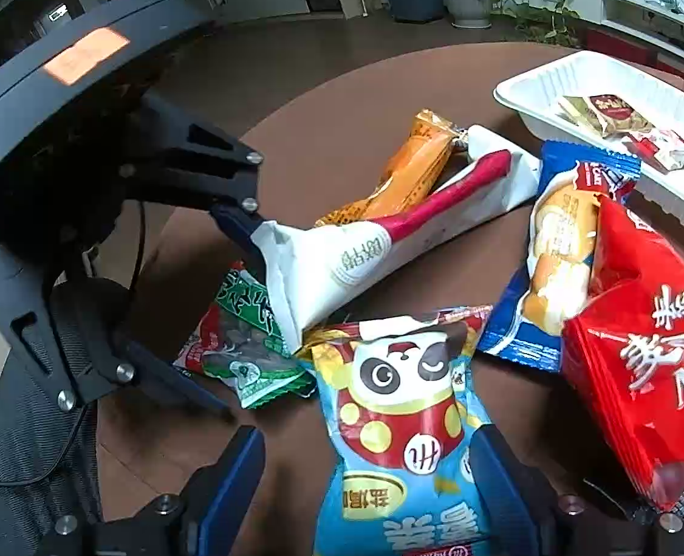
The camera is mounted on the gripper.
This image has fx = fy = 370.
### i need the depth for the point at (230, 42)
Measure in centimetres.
304.6 cm

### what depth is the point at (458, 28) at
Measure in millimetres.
1842 mm

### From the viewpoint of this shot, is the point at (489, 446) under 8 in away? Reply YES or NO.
YES

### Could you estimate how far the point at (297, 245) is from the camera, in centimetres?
13.6 cm

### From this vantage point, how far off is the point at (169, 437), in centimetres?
15.5 cm

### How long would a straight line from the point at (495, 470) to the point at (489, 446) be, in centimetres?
0.8 cm

